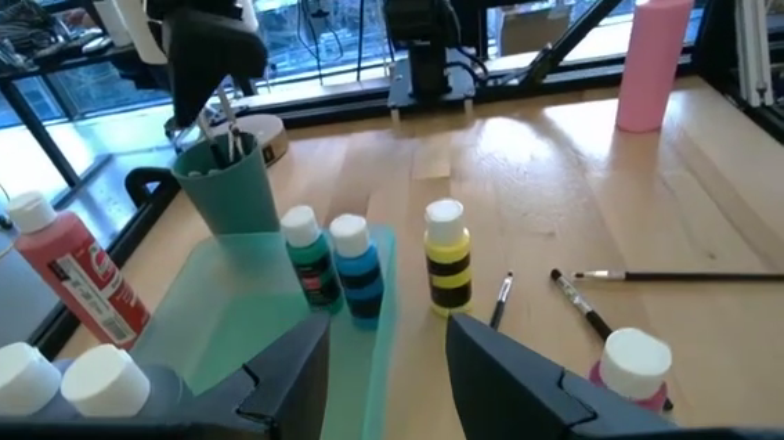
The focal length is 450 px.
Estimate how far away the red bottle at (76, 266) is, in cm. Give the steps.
Physical size ≈ 4.8 cm
Opposite edges: (52, 289), (99, 247)
Size in pixels = √((99 − 52)² + (289 − 247)²) = 63 px
Distance from the camera = focal length × physical size ÷ size in pixels = 450 × 4.8 ÷ 63 = 34.3 cm
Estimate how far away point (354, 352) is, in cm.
36.4
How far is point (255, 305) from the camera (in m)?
0.430
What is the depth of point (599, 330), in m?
0.328
